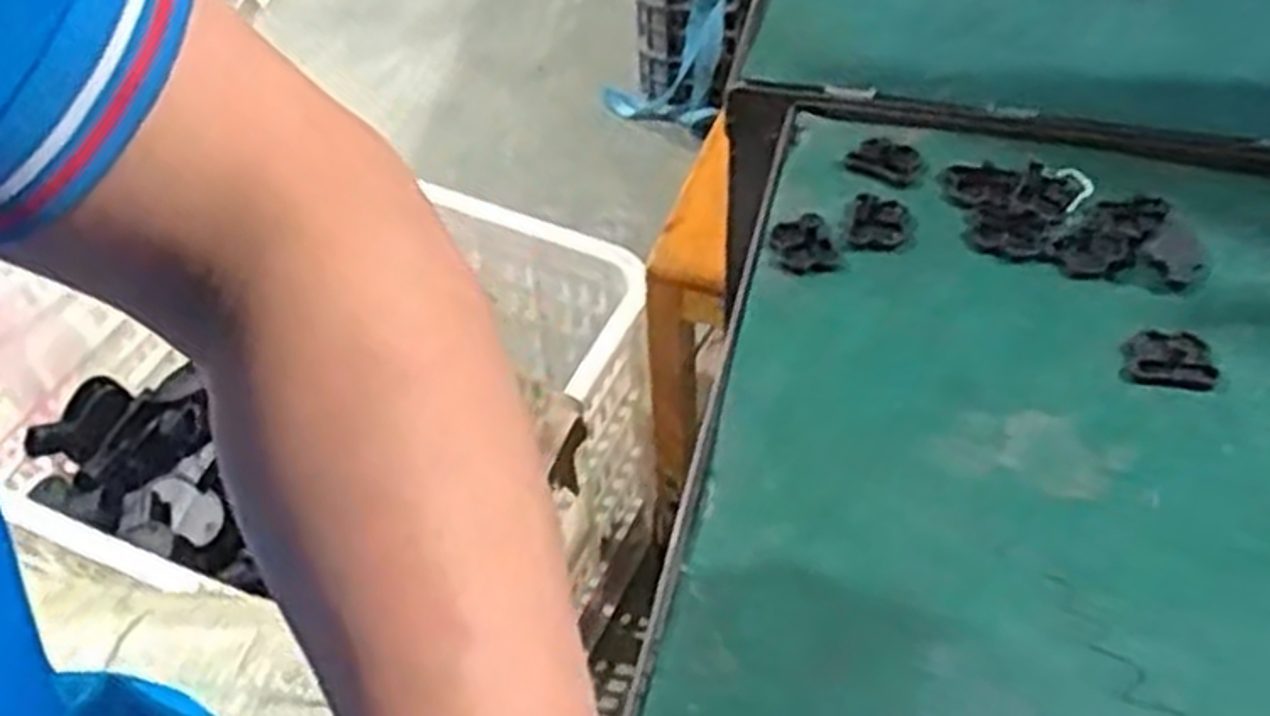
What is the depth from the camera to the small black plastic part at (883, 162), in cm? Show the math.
Opposite edges: (847, 152), (918, 178)
Real size across the line of sight ≈ 3.4 cm
Apparent size = sqrt((918 - 847)^2 + (178 - 152)^2) = 76 px
Focal length ≈ 1180 px
Depth = focal length * real size / apparent size = 1180 * 3.4 / 76 = 52.8 cm
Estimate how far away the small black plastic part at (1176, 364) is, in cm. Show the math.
Opposite edges: (1121, 354), (1217, 367)
Real size across the line of sight ≈ 3.7 cm
Apparent size = sqrt((1217 - 1121)^2 + (367 - 354)^2) = 97 px
Depth = focal length * real size / apparent size = 1180 * 3.7 / 97 = 45.0 cm
